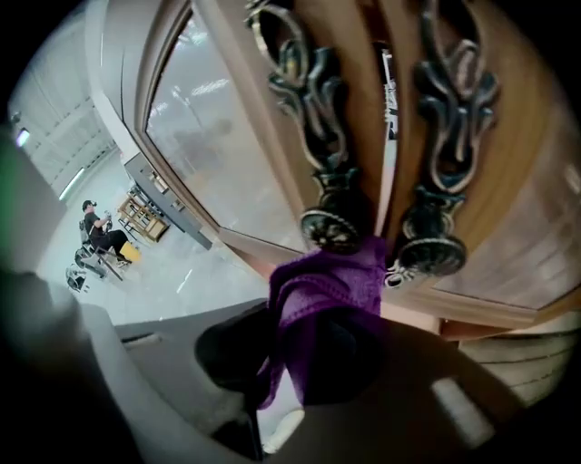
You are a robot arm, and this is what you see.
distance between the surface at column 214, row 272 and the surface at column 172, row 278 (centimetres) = 57.6
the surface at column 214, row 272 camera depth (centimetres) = 87.7
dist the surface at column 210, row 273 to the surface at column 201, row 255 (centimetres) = 24.6
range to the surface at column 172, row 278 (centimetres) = 98.6
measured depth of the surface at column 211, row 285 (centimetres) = 82.4
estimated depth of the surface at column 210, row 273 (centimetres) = 88.7
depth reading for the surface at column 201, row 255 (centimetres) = 102.9
